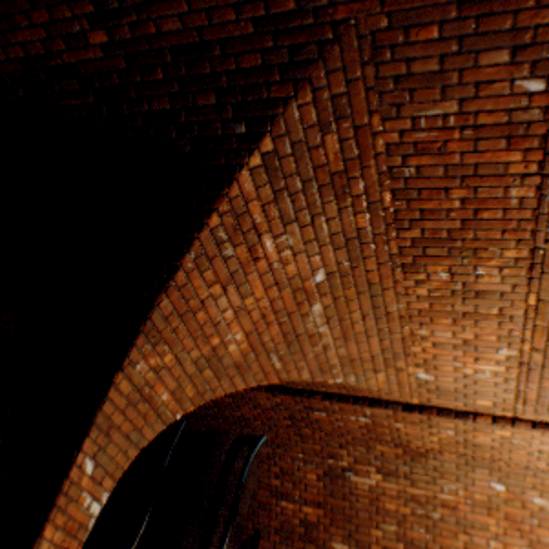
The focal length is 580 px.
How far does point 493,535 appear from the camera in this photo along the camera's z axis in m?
7.00

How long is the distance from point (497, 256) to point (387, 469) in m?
3.83

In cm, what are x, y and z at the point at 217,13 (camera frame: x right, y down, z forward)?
(-31, -135, 295)

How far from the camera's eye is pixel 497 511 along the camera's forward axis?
692cm

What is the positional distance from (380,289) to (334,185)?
1.16 m

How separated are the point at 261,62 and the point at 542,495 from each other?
560 cm

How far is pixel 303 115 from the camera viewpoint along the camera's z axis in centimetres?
338

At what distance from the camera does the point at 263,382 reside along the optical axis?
5205mm

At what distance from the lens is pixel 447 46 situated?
9.89 ft

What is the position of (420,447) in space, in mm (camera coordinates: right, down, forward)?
(1478, 1823, 6624)

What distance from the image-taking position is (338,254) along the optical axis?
433cm

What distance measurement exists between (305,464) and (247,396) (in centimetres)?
144

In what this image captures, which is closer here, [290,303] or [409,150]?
[409,150]

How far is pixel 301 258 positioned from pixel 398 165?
982 mm

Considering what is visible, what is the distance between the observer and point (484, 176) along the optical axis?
363 cm

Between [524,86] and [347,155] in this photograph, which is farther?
[347,155]

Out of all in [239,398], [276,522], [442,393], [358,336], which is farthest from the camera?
[276,522]

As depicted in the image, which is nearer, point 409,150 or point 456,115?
point 456,115

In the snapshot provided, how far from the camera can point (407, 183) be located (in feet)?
12.4

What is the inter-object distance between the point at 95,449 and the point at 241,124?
239 cm

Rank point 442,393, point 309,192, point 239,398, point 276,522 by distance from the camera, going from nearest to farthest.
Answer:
point 309,192
point 442,393
point 239,398
point 276,522

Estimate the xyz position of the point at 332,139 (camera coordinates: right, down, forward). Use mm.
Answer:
(318, -810, 3542)

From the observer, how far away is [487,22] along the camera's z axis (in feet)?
9.48
